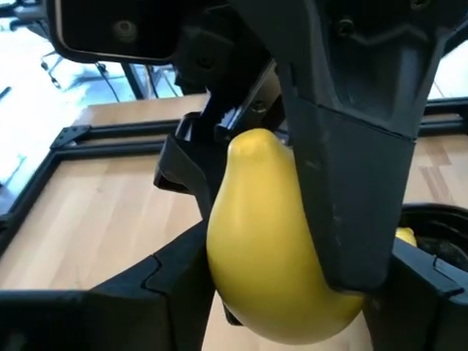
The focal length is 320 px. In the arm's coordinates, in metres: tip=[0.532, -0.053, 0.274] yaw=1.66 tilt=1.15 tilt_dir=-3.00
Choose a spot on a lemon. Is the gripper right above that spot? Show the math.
Lemon: pixel (273, 245)
Spot straight below the gripper: (285, 233)
Error right in the image ≈ -0.003 m
Error up in the image ≈ -0.023 m
Image right, in the arm's axes = (cos(yaw), sin(yaw)) = (cos(1.66), sin(1.66)) = (-0.089, 0.996)
Image up, in the arm's axes = (-sin(yaw), cos(yaw)) = (-0.996, -0.089)
Move = error right × image right + error up × image up = -0.003 × (-0.089, 0.996) + (-0.023) × (-0.996, -0.089) = (0.023, -0.001) m
New position = tip + move = (0.532, -0.053) + (0.023, -0.001) = (0.555, -0.054) m
Length of the move = √(0.023² + (-0.001)²) = 0.023 m
Lined up (within 0.02 m)? 0.023 ≥ 0.02, so no
